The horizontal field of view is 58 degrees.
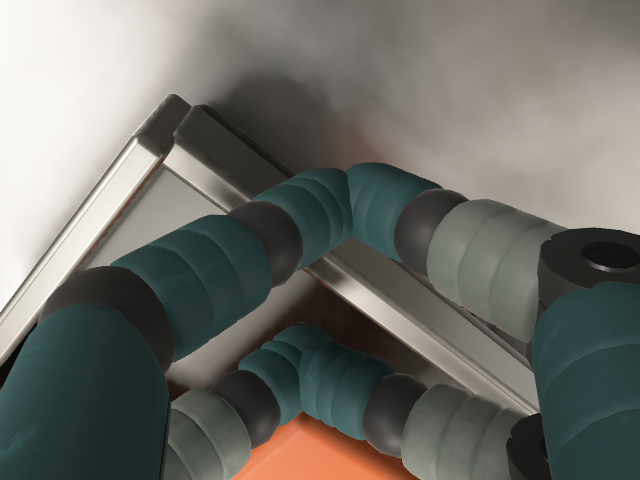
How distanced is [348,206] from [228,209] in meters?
0.036

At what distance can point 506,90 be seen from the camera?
0.507 feet

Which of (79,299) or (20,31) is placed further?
(20,31)

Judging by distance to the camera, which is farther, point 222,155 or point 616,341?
point 222,155

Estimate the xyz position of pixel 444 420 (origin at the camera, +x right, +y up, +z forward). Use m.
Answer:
(0.022, -0.032, 0.102)

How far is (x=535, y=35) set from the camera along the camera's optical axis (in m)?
0.148

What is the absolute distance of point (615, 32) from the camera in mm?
147

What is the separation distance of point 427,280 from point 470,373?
34 millimetres

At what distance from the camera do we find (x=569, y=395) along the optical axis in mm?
59

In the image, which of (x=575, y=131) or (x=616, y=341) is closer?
(x=616, y=341)

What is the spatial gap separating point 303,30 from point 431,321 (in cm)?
8.3

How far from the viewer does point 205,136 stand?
0.134 m

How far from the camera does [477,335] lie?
0.172m

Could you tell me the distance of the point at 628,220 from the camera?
0.174 meters

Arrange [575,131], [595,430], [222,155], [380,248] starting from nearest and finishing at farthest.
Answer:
[595,430] < [380,248] < [222,155] < [575,131]

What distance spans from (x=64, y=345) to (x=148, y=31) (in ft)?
0.350

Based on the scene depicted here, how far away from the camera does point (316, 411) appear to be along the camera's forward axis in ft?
0.389

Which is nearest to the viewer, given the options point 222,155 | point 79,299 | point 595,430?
point 595,430

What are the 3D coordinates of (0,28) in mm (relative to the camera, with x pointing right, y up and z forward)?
(-82, 55, 147)

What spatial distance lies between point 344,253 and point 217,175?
3.7 cm

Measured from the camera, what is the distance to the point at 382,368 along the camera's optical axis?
0.116 metres

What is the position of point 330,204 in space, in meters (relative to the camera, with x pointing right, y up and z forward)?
(0.002, 0.007, 0.105)

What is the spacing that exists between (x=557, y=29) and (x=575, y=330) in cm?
10.9
